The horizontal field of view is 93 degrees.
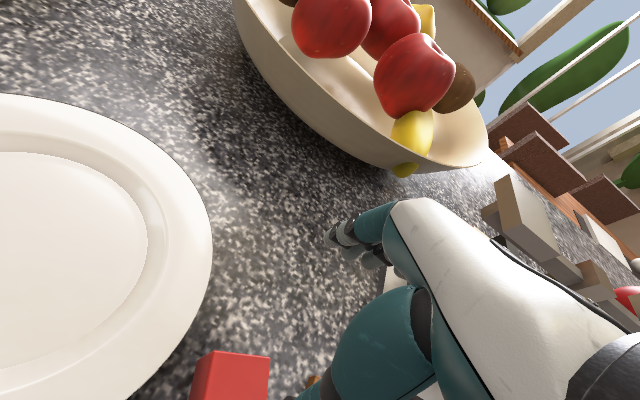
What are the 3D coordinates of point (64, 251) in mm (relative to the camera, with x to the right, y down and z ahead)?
(-216, 44, 259)

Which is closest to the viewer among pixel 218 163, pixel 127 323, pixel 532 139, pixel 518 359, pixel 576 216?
pixel 518 359

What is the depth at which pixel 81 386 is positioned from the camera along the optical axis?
215 mm

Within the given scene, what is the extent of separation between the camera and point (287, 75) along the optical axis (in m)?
0.40

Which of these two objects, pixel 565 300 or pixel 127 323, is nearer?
pixel 565 300

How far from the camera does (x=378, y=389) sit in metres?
0.09

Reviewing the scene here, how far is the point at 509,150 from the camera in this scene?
180.0 cm

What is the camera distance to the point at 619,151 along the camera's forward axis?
10.915 ft

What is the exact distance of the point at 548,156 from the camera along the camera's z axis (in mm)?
1729

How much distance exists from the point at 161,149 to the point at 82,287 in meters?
0.16

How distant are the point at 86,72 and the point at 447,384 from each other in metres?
0.47

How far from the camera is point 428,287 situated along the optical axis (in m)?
0.09

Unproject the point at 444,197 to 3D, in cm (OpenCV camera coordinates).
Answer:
(28.1, -0.6, 69.1)

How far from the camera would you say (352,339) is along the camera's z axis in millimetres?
101

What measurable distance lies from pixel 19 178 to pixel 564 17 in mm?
3871

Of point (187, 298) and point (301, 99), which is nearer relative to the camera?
point (187, 298)

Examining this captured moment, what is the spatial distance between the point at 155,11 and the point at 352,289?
524 millimetres

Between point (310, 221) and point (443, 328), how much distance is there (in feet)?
1.18

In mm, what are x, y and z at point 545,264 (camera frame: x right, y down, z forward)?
(228, 65, 310)

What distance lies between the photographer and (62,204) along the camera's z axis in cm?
27.5

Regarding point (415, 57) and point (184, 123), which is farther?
point (415, 57)

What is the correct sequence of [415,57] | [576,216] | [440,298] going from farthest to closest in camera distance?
[576,216] → [415,57] → [440,298]

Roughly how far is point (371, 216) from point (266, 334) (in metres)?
0.22
